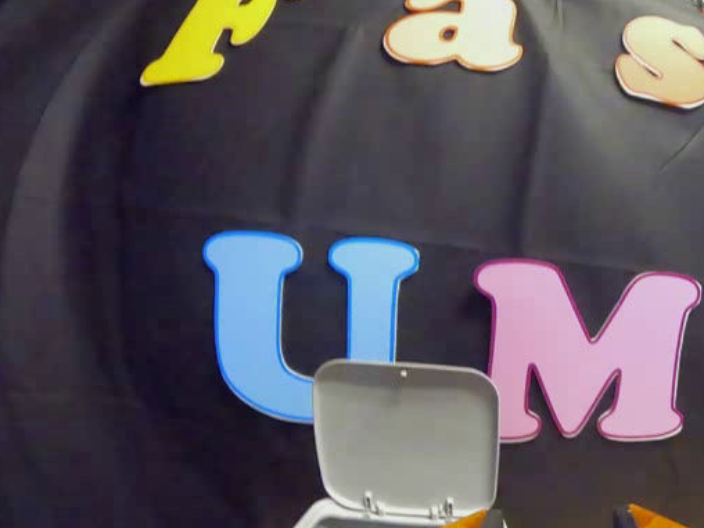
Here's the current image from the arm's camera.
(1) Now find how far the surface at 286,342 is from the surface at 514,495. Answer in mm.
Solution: 459
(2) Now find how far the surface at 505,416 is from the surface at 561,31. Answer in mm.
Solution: 750
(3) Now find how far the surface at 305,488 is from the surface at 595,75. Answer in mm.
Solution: 935
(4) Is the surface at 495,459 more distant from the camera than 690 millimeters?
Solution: no
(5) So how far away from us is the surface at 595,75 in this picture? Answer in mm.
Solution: 604
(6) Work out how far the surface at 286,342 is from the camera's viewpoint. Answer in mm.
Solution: 681
